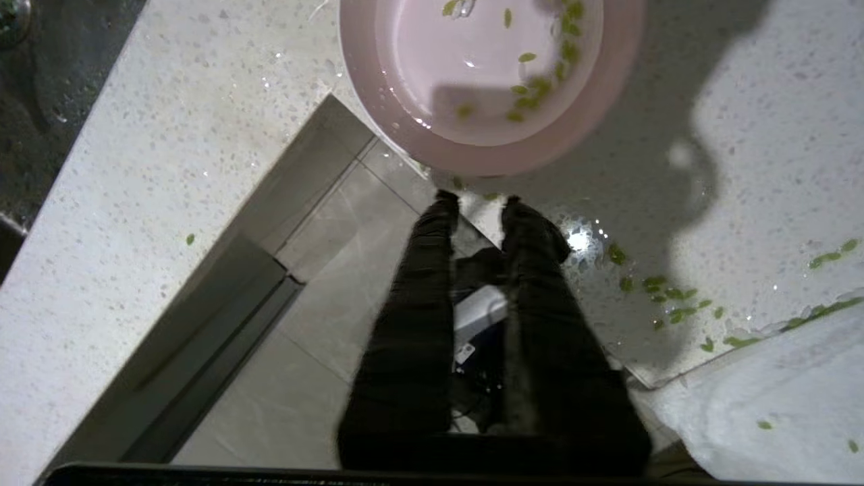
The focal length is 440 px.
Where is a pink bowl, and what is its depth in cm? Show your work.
Position in the image: (489, 75)
Edges: (354, 88), (622, 88)
Apparent span = 622 - 354 = 268 px
True span ≈ 12.8 cm
Distance from the camera = focal length · true span / apparent span = 440 · 12.8 / 268 = 21.0 cm
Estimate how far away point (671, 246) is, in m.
0.251
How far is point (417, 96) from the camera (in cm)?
22.9
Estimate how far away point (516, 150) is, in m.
0.222
